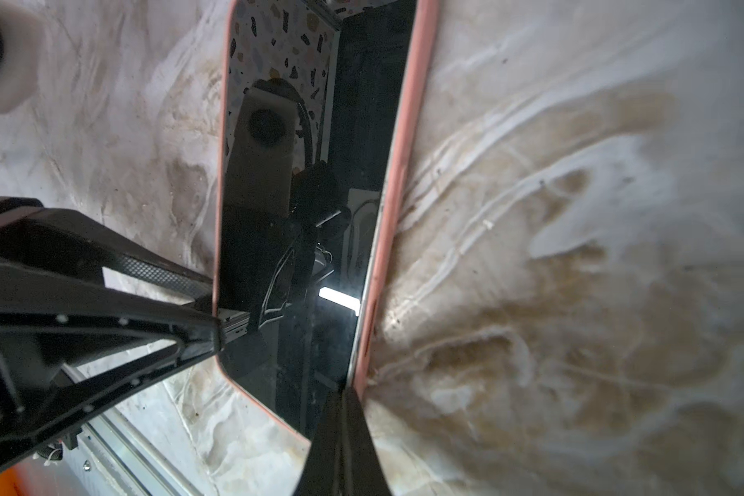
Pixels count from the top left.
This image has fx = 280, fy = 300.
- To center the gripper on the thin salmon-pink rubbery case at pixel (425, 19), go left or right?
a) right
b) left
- a
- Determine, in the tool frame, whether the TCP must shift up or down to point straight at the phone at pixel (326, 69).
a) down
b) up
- b
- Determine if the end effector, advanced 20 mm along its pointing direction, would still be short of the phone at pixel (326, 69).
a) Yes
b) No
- a
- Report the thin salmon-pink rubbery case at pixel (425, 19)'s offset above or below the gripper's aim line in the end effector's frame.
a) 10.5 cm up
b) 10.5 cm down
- a
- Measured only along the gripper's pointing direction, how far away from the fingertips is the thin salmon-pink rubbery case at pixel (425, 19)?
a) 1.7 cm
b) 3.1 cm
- b
